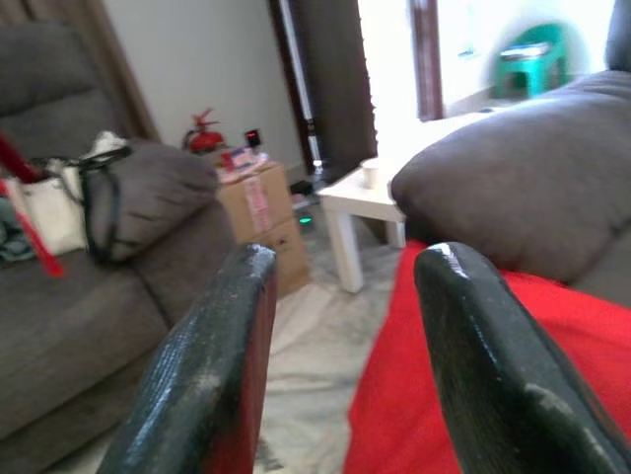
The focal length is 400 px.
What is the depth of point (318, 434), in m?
0.842
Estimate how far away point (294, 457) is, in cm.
81.2
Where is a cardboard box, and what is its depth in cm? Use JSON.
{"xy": [257, 202], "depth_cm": 113.4}
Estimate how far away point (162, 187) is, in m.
0.795
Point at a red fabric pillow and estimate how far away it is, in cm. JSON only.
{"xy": [397, 425], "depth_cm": 48.3}
